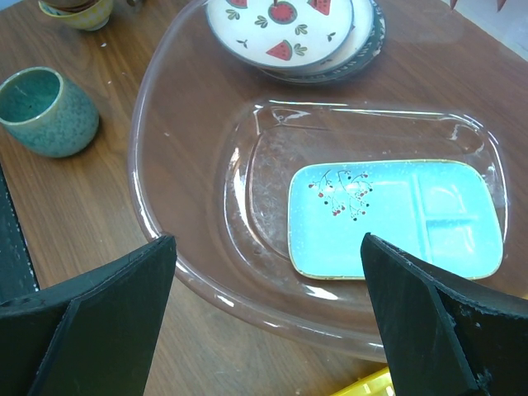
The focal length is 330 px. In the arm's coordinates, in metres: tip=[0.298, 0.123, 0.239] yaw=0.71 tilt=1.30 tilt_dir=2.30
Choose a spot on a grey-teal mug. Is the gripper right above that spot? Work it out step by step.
Grey-teal mug: at (46, 111)
Going straight down, the gripper lands at: (289, 303)
Offset right in the image ~ -0.282 m
Offset up in the image ~ 0.213 m
Image right, in the arm's axes = (cos(yaw), sin(yaw)) = (cos(0.71), sin(0.71)) = (0.758, 0.652)
Image up, in the arm's axes = (-sin(yaw), cos(yaw)) = (-0.652, 0.758)
Move = offset right * image right + offset up * image up = -0.282 * (0.758, 0.652) + 0.213 * (-0.652, 0.758) = (-0.353, -0.022) m
Target = tip + move = (0.298, 0.123) + (-0.353, -0.022) = (-0.055, 0.101) m
Length of the move = sqrt((-0.353)**2 + (-0.022)**2) = 0.354 m
Lined up (within 0.02 m)? 0.354 >= 0.02, so no
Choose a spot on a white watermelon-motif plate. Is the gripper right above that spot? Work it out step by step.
White watermelon-motif plate: at (294, 33)
Going straight down, the gripper lands at: (289, 303)
Offset right in the image ~ 0.018 m
Offset up in the image ~ 0.359 m
Image right, in the arm's axes = (cos(yaw), sin(yaw)) = (cos(0.71), sin(0.71)) = (0.758, 0.652)
Image up, in the arm's axes = (-sin(yaw), cos(yaw)) = (-0.652, 0.758)
Move = offset right * image right + offset up * image up = 0.018 * (0.758, 0.652) + 0.359 * (-0.652, 0.758) = (-0.220, 0.284) m
Target = tip + move = (0.298, 0.123) + (-0.220, 0.284) = (0.078, 0.407) m
Length of the move = sqrt((-0.220)**2 + 0.284**2) = 0.359 m
Lined up (within 0.02 m)? 0.359 >= 0.02, so no
